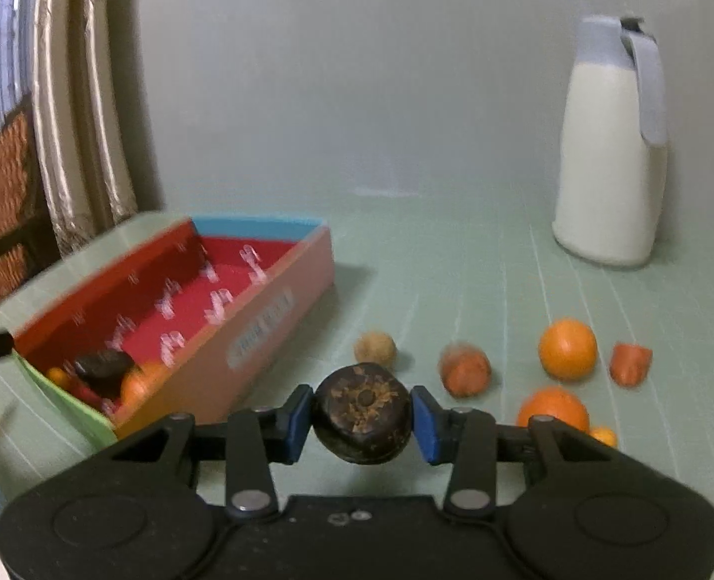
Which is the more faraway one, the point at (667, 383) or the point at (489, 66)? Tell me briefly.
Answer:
the point at (489, 66)
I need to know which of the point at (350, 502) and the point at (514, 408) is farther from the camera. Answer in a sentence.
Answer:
I'd go with the point at (514, 408).
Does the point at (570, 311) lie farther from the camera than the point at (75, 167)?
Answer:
No.
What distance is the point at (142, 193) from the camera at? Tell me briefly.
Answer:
Approximately 0.689 m.
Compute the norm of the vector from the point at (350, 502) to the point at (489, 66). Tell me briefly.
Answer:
Looks like 0.495 m.
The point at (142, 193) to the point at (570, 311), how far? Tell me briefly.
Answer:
0.799 m
